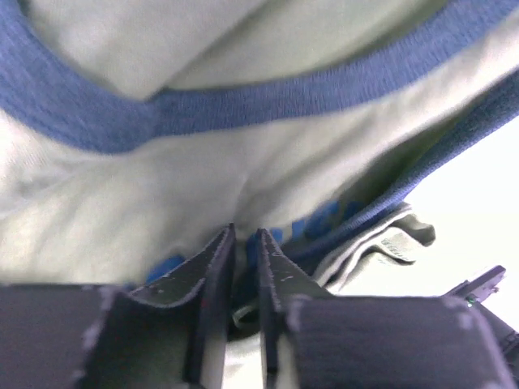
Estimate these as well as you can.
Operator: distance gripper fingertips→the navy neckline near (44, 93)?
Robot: About 0.094 metres.
